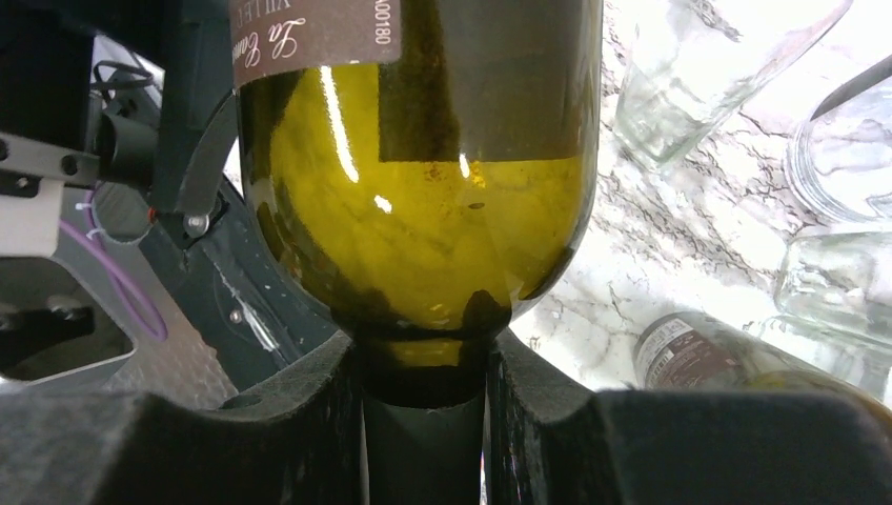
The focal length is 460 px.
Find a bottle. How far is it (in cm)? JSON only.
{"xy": [419, 100], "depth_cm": 7.1}
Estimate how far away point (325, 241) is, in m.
0.08
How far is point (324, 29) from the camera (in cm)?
7.0
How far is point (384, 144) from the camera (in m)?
0.07
